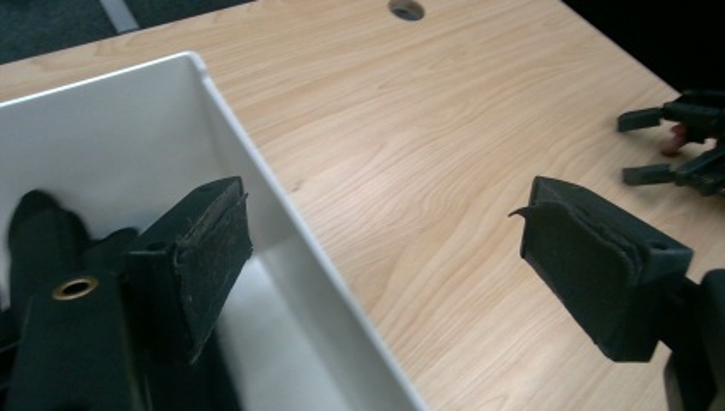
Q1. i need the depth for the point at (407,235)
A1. 325 millimeters

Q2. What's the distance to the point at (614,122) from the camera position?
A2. 455 millimeters

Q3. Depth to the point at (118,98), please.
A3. 177 millimeters

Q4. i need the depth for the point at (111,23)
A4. 1301 millimeters

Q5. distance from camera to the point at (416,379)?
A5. 269 millimeters

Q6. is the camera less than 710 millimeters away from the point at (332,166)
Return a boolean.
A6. True

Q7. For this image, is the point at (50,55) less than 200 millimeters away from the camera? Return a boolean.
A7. False

